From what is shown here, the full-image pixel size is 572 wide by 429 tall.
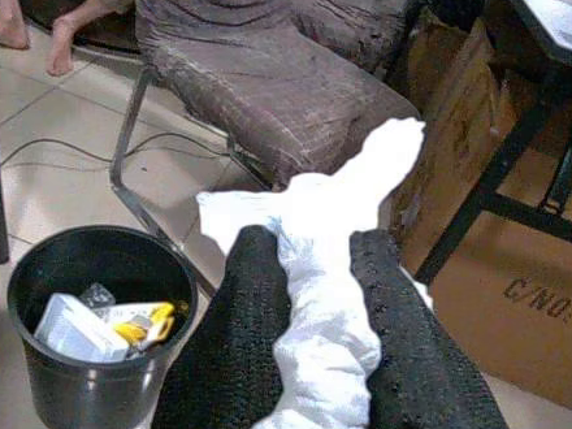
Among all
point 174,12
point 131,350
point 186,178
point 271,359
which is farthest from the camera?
point 186,178

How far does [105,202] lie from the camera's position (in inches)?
45.80

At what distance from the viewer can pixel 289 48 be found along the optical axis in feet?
3.468

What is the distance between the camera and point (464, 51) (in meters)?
1.304

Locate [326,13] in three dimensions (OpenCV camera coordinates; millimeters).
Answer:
(98, -482, 1263)

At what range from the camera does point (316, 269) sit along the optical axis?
0.071 meters

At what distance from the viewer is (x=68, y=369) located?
63.5 centimetres

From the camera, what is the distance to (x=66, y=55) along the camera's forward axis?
145.5 centimetres

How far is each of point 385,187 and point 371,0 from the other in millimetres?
1490

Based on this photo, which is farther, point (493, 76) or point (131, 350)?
point (493, 76)

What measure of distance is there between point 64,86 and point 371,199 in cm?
149.4

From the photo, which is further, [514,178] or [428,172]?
[428,172]

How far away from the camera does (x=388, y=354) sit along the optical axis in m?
0.062

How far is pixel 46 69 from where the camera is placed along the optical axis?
56.81 inches

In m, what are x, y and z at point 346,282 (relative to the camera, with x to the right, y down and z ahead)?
(0.008, 0.009, 0.069)

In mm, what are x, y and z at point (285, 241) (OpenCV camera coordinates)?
(0, 4, 79)

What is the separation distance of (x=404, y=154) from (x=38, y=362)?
26.93 inches

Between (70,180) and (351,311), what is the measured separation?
122.5 cm

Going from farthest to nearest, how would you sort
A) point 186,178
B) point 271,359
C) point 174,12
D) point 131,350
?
point 186,178 → point 174,12 → point 131,350 → point 271,359

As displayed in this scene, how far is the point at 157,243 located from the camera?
0.804 m

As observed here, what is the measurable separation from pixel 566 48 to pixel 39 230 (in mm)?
964

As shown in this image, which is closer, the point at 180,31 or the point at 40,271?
the point at 40,271

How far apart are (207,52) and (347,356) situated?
946 mm
